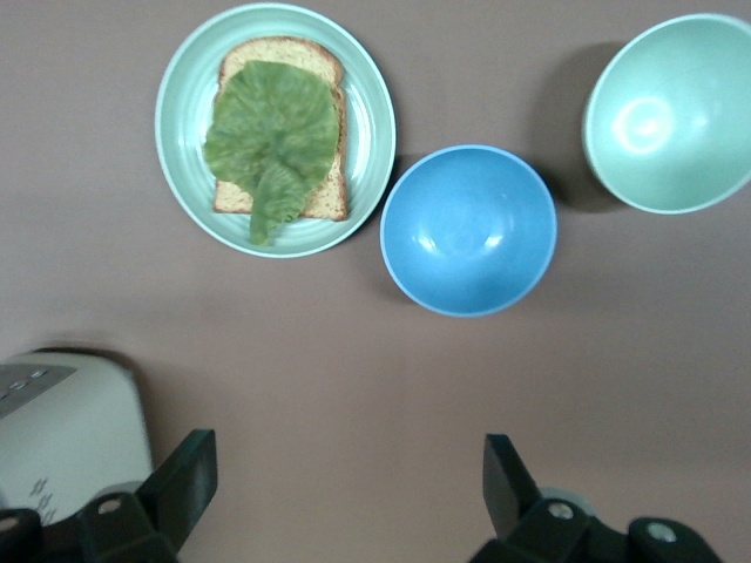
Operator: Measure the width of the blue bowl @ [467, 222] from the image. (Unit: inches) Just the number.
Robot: 5.3
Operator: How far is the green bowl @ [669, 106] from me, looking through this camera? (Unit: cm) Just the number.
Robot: 35.9
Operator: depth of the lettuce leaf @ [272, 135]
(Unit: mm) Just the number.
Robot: 365
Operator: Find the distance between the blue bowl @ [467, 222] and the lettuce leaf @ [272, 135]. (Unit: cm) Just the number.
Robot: 17.8
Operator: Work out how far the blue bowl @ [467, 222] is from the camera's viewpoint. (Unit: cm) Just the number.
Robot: 39.5
